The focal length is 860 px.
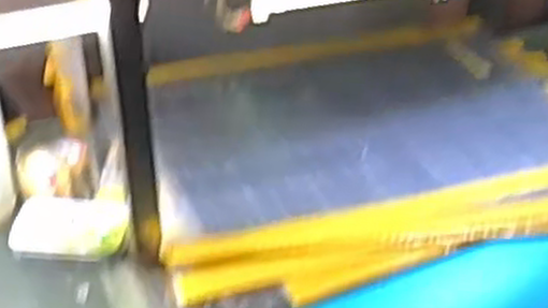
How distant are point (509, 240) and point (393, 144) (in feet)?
0.646

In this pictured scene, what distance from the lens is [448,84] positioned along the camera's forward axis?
1.123 m

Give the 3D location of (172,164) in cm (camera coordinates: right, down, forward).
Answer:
(-11.4, 1.2, 97.0)

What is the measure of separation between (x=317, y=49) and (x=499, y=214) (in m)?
0.422

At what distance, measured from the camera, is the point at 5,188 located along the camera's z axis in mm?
870

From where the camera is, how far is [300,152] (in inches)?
39.16

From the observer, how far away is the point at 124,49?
70.5 cm

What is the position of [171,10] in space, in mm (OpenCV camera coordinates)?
(-130, -182, 1104)

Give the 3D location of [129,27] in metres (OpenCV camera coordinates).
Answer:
(-0.115, -0.101, 0.695)

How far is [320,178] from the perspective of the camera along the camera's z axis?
0.956 m

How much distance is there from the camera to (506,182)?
89.7 cm

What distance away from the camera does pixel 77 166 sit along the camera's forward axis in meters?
0.946

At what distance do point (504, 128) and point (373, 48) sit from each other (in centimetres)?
25.7

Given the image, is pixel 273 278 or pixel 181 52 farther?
pixel 181 52

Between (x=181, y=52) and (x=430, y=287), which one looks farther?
(x=181, y=52)

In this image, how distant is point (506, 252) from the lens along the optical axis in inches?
34.01

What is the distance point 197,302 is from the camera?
0.797 meters

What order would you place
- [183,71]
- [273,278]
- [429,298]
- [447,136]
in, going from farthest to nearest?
[183,71] > [447,136] > [429,298] > [273,278]

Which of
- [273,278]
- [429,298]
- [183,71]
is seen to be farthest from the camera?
[183,71]

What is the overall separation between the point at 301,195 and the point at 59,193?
25.3 centimetres

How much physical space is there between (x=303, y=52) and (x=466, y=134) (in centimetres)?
28.4

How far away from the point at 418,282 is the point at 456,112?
0.805 ft

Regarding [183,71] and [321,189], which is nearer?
[321,189]
